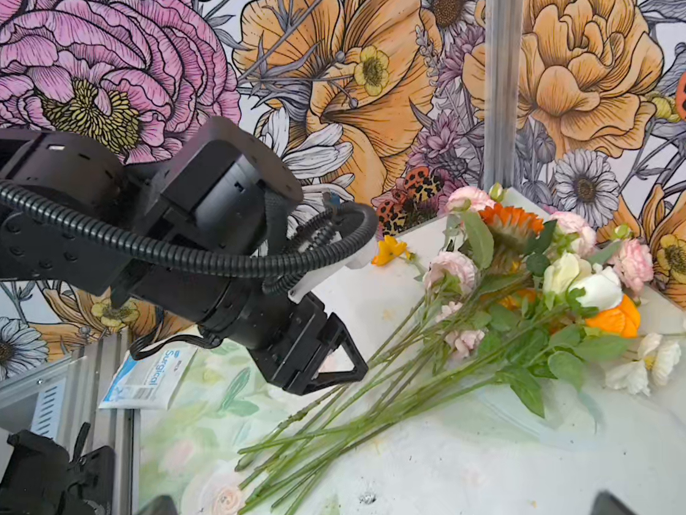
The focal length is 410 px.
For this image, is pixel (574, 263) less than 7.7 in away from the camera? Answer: Nope.
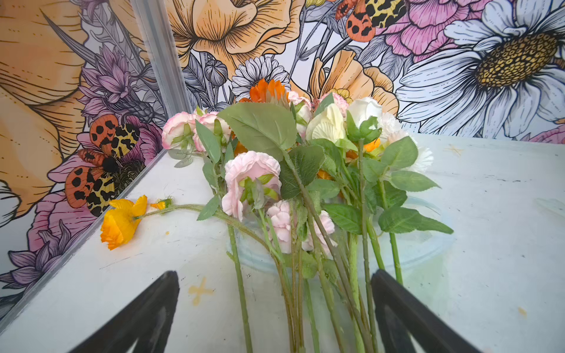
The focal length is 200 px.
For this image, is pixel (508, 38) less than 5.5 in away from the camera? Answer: Nope.
